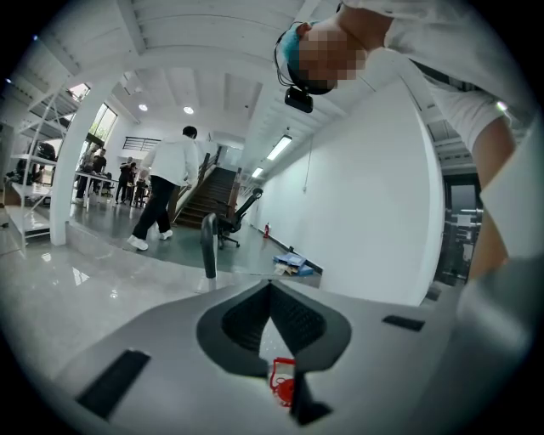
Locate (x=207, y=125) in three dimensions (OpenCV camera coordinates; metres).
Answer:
(-3.401, -4.980, 5.601)

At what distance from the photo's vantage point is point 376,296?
2.742 ft

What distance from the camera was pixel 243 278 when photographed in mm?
1215

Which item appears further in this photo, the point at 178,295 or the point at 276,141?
the point at 276,141

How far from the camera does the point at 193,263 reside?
112.9 centimetres

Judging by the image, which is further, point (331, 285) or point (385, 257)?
point (331, 285)

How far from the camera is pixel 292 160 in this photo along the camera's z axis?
3.13 meters

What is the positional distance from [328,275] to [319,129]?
8.515ft

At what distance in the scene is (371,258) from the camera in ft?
3.23

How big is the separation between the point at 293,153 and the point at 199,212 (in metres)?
2.96

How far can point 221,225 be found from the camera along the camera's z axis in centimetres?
186.2

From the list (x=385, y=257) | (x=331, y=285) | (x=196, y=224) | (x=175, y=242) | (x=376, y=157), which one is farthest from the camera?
(x=196, y=224)

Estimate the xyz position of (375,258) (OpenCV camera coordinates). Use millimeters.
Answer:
(955, 378, 956)

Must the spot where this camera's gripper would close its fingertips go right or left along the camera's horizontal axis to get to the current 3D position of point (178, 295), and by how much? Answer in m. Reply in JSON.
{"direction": "left", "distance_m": 0.868}

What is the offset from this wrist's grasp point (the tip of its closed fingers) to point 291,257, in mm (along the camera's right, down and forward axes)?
(268, 504, 1602)

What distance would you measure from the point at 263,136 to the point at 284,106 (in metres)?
1.10

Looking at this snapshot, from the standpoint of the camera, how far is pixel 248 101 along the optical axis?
4328 millimetres

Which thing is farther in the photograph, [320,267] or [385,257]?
[320,267]

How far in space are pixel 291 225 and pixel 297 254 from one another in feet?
2.13

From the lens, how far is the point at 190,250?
1.44 metres

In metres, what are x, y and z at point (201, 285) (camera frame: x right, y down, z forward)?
(-0.686, 0.671, 1.077)

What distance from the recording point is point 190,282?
1046 mm

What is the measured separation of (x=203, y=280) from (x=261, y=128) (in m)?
2.99

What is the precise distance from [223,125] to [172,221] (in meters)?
5.89

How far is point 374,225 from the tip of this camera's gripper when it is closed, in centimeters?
134.5

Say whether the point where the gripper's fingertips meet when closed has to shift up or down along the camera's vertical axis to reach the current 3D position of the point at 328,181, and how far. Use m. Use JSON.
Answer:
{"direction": "up", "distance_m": 0.593}

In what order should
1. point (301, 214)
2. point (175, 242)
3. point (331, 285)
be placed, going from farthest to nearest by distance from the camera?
point (301, 214) → point (175, 242) → point (331, 285)
